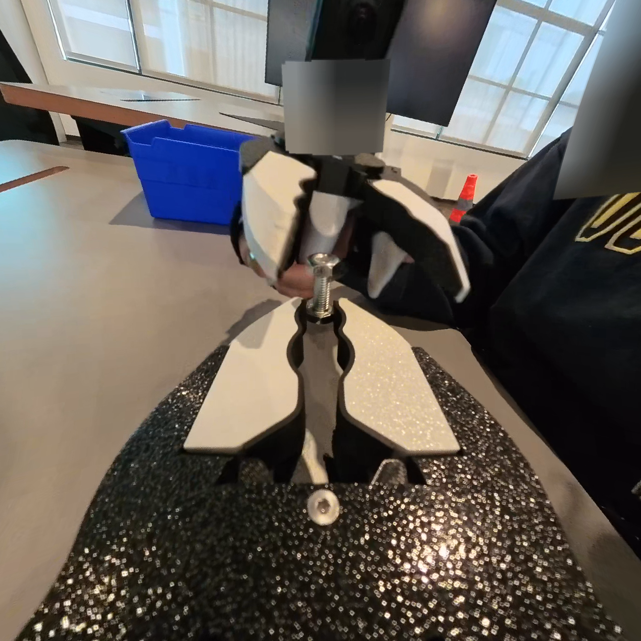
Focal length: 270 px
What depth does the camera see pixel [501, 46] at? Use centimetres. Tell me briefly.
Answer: Pixel [501, 46] sits 315.1 centimetres from the camera.
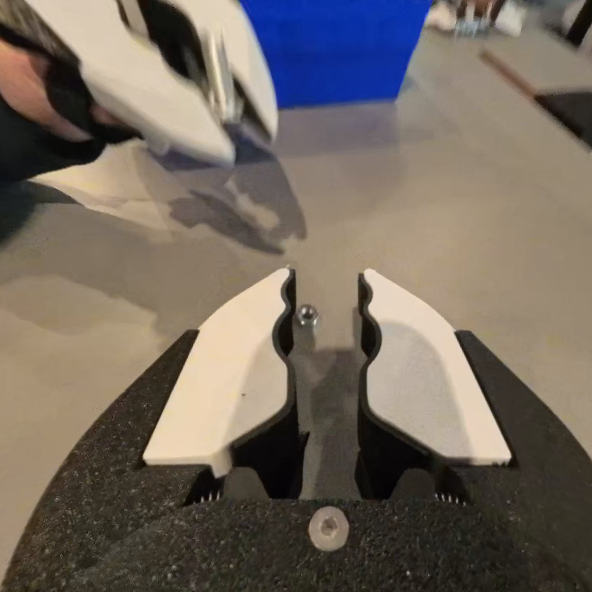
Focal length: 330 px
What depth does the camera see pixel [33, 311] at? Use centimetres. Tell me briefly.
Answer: Pixel [33, 311] sits 21.7 centimetres from the camera.
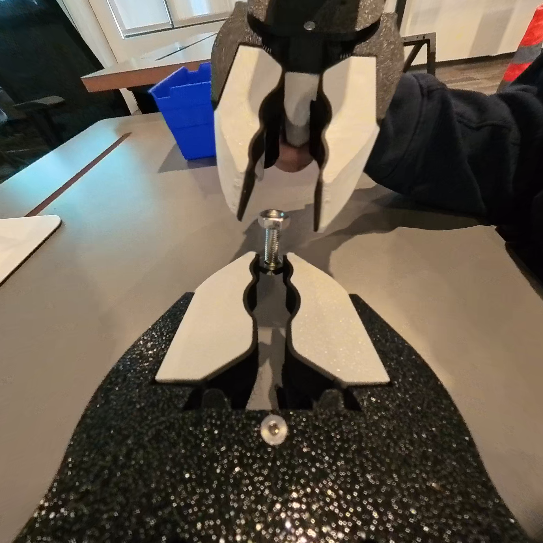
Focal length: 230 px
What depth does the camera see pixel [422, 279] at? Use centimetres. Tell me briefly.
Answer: Pixel [422, 279] sits 19.4 centimetres from the camera.
